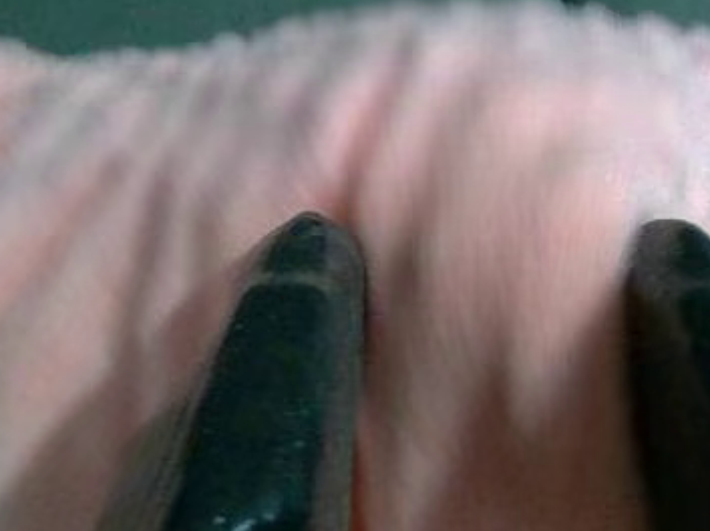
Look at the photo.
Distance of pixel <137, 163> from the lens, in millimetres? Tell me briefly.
Roughly 135 mm from the viewpoint.
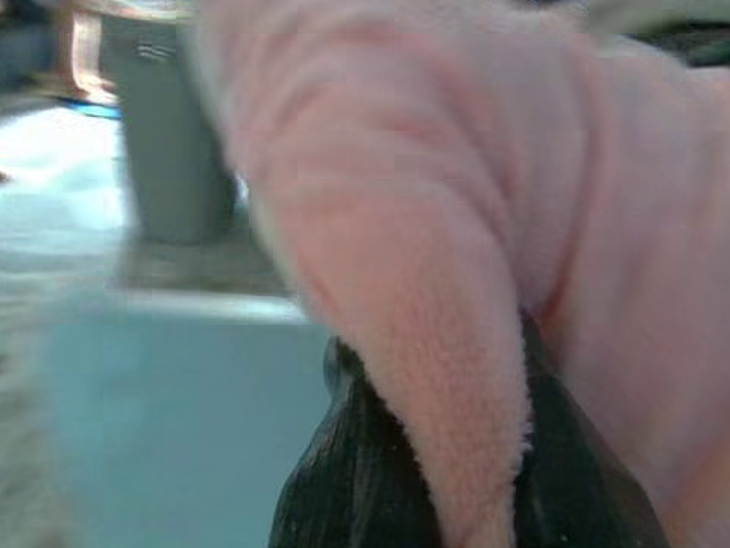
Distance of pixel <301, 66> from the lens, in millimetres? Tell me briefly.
Roughly 98 mm from the viewpoint.
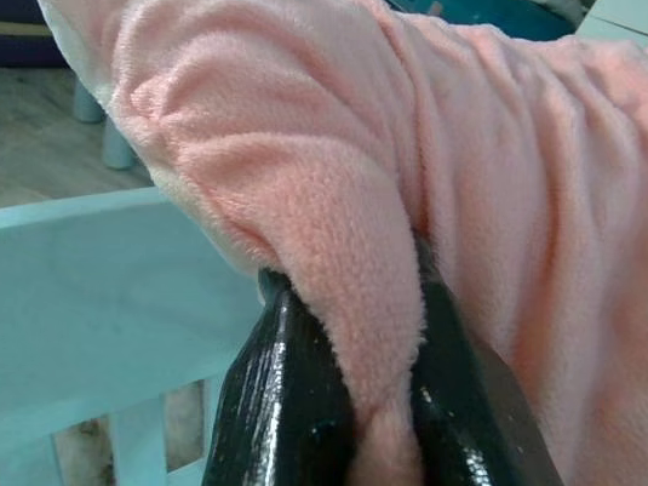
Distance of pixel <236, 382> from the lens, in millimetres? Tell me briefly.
Roughly 63 mm from the viewpoint.
